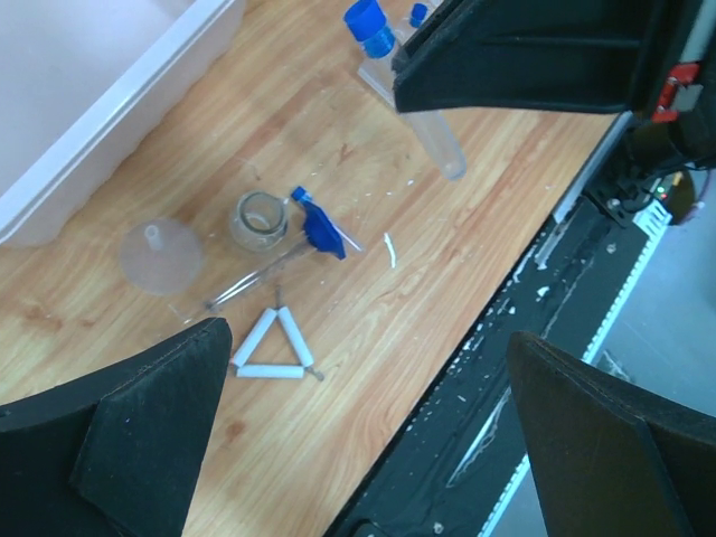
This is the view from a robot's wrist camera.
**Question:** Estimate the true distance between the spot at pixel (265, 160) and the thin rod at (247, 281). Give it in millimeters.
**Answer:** A straight line from the spot at pixel (265, 160) to the thin rod at (247, 281) would be 109 mm long.

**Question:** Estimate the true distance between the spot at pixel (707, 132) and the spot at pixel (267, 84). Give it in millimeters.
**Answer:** A straight line from the spot at pixel (707, 132) to the spot at pixel (267, 84) would be 420 mm long.

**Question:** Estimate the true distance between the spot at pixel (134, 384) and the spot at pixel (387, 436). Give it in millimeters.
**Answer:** A straight line from the spot at pixel (134, 384) to the spot at pixel (387, 436) would be 371 mm long.

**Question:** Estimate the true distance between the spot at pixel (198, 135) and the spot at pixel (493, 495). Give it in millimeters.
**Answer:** A straight line from the spot at pixel (198, 135) to the spot at pixel (493, 495) would be 425 mm long.

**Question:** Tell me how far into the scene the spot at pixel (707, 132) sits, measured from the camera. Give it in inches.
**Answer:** Seen from the camera, the spot at pixel (707, 132) lies at a depth of 17.9 in.

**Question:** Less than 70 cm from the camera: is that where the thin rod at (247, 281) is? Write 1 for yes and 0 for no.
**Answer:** 1

